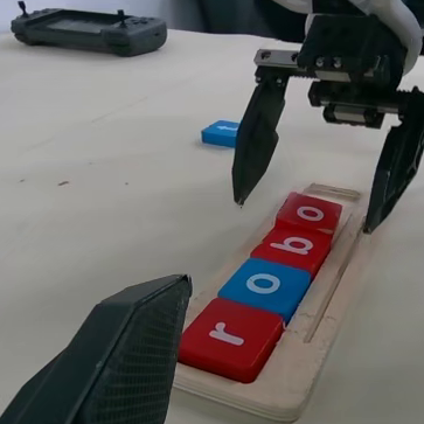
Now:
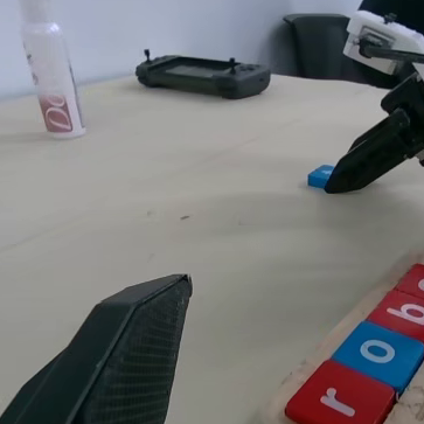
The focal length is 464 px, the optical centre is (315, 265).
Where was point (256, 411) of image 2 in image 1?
hidden
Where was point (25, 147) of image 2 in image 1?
out of view
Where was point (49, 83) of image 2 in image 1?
out of view
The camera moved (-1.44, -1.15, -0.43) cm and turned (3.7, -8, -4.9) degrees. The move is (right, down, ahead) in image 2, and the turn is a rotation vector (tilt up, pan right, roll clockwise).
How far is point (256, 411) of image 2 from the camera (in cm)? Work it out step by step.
In image 1: hidden, so can't triangulate
Estimated depth ≈ 19.2 cm
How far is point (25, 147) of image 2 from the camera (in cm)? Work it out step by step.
In image 1: out of view, so can't triangulate
Estimated depth ≈ 47.0 cm
